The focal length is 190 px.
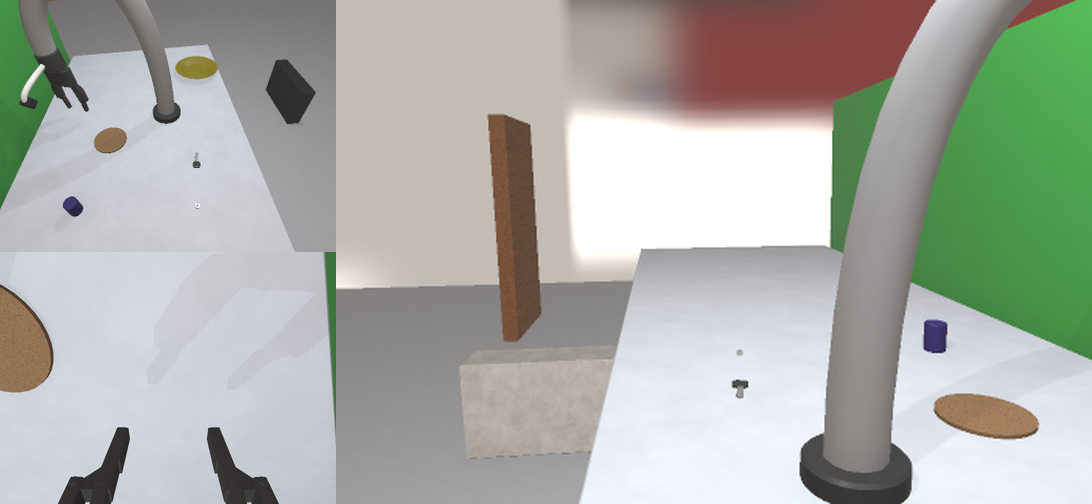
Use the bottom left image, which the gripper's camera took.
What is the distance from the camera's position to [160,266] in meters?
0.13

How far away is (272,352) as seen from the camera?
15.0 centimetres

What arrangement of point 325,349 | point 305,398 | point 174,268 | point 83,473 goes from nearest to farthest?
point 174,268 < point 325,349 < point 305,398 < point 83,473

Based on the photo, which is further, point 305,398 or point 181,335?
point 305,398

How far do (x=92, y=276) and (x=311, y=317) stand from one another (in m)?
0.15

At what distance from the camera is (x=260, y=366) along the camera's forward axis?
0.513ft

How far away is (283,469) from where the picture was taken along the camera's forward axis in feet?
0.71

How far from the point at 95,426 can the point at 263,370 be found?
0.17 meters

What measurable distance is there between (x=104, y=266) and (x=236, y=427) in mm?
174

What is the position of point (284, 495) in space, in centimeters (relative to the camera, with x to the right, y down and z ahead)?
(14.3, 14.5, 23.8)

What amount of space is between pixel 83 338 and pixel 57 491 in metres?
0.23

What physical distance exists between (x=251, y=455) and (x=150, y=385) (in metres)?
0.13

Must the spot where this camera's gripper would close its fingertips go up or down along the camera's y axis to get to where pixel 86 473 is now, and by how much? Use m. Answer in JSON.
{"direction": "down", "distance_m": 0.076}

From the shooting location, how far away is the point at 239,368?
0.16m

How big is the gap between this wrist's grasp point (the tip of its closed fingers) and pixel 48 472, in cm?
19.4

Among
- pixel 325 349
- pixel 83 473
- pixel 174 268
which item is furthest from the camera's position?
pixel 83 473

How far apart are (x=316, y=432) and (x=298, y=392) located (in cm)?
5.4

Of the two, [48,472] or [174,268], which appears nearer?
[174,268]

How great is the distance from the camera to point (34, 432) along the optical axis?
210 millimetres

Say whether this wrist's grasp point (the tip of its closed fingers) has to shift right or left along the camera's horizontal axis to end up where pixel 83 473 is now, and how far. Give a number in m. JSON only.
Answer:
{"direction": "left", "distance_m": 0.105}

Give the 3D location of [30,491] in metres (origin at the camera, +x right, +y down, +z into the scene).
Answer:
(-0.189, 0.156, 0.268)

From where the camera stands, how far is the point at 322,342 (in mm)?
144

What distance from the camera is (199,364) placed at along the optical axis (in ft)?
0.52

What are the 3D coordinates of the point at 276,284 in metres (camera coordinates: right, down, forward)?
(0.071, -0.061, 0.127)

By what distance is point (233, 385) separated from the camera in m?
0.17

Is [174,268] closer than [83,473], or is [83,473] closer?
[174,268]

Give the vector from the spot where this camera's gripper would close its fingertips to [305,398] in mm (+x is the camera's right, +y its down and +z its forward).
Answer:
(119, -25, 18)
